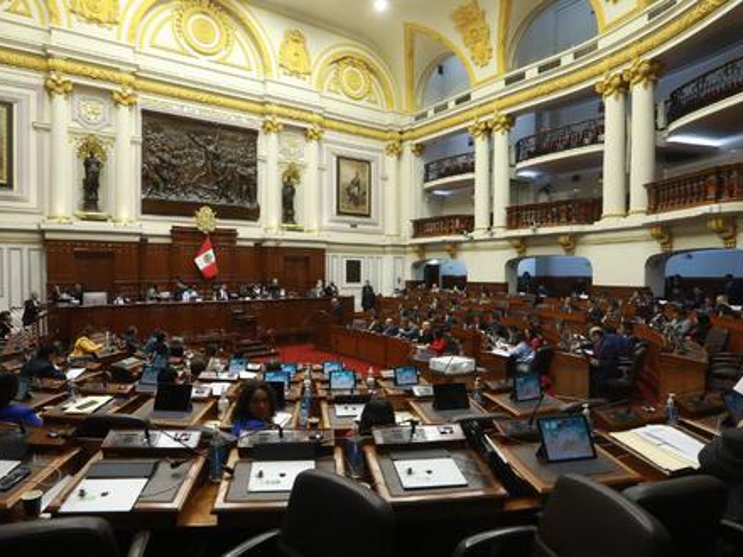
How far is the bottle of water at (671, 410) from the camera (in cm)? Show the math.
Endpoints: (670, 393), (672, 424)
Real span: about 22.1 cm
Apparent span = sqrt((672 - 670)^2 + (424 - 393)^2) = 31 px
Focal length: about 470 px
Depth = focal length * real span / apparent span = 470 * 22.1 / 31 = 335.1 cm
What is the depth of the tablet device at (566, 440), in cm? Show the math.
Endpoints: (539, 438), (593, 438)
Real span: about 30.0 cm
Apparent span = 593 - 539 = 54 px
Depth = focal length * real span / apparent span = 470 * 30.0 / 54 = 261.1 cm
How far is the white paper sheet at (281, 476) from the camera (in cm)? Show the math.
Endpoints: (250, 468), (315, 467)
Real span: about 34.1 cm
Apparent span = sqrt((315 - 250)^2 + (468 - 467)^2) = 65 px
Depth = focal length * real span / apparent span = 470 * 34.1 / 65 = 246.6 cm
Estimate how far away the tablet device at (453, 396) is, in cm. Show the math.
Endpoints: (432, 396), (468, 396)
Real span: about 29.6 cm
Apparent span = 468 - 432 = 36 px
Depth = focal length * real span / apparent span = 470 * 29.6 / 36 = 386.4 cm
